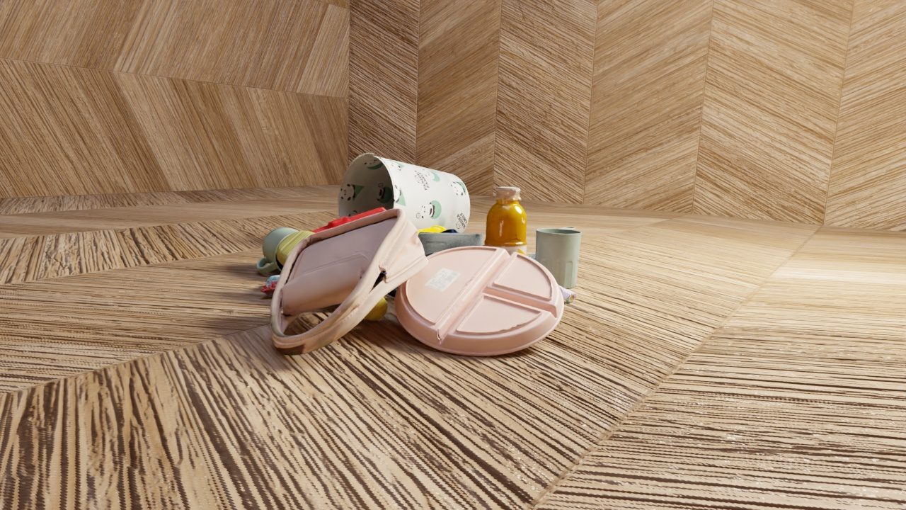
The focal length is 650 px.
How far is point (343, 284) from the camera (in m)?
0.785
